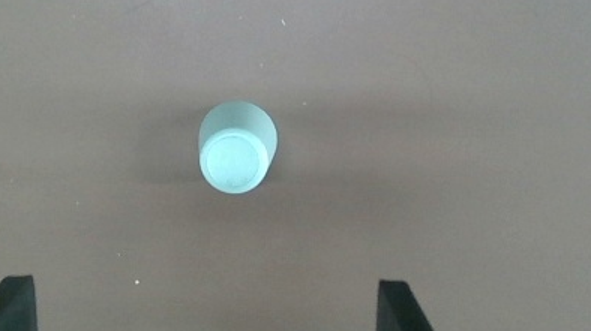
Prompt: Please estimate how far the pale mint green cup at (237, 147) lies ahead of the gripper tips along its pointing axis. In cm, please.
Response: roughly 30.7 centimetres

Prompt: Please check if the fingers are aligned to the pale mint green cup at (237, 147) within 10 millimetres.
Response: nope

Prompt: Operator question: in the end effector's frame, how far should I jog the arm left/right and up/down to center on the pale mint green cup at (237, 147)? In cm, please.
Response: 0.3 centimetres right, 2.8 centimetres down

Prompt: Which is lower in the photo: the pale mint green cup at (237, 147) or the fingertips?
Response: the fingertips

